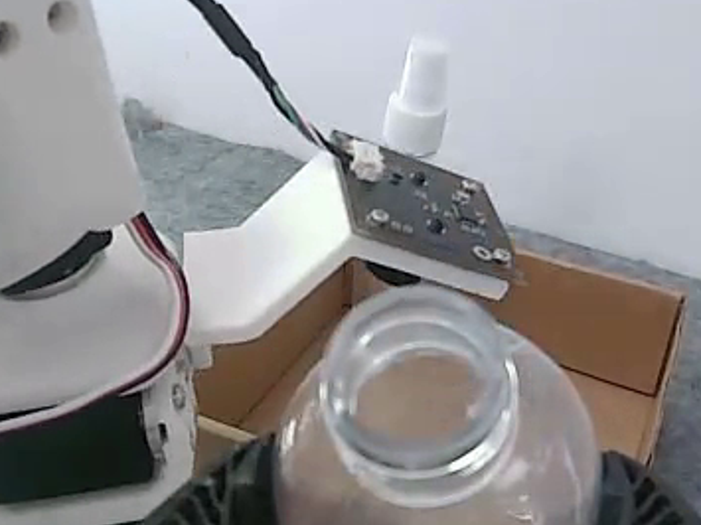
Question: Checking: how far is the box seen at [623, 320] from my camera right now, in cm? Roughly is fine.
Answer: It's roughly 35 cm from the lens.

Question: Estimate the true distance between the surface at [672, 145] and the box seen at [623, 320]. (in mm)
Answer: About 125 mm apart.

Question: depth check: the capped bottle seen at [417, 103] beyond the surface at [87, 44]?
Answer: Yes.

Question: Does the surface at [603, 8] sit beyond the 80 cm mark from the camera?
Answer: No.

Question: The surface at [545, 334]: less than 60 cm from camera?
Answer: Yes.

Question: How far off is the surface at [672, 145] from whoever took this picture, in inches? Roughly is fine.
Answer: Its depth is about 17 in.

